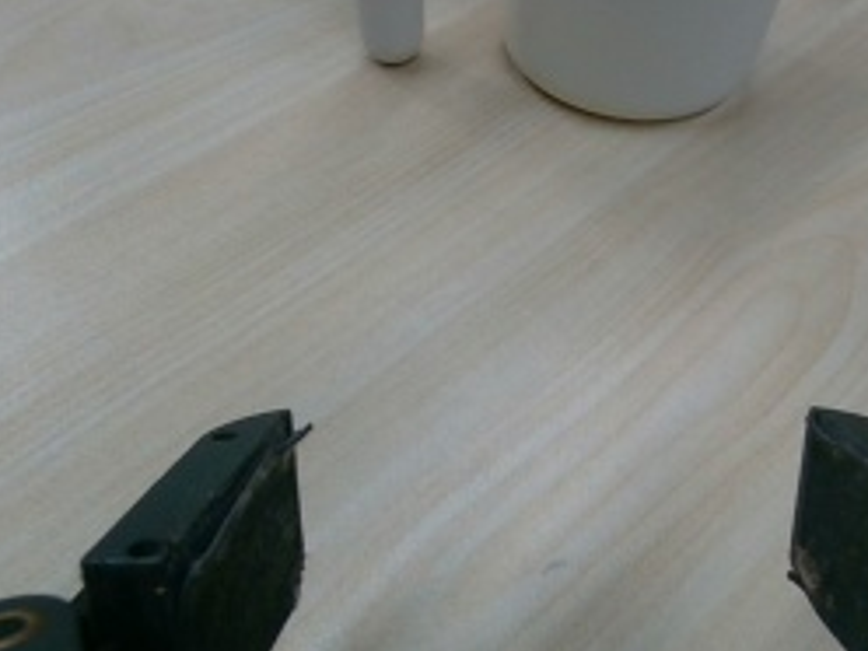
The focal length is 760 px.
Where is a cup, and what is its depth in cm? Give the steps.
Pixel: (635, 47)
Edges: (509, 50), (757, 50)
Span in pixels = 757 - 509 = 248 px
Actual span ≈ 6.4 cm
Depth = focal length · actual span / span in pixels = 760 · 6.4 / 248 = 19.6 cm
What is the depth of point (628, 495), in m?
0.14
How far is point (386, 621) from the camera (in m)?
0.13
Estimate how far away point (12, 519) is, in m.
0.13
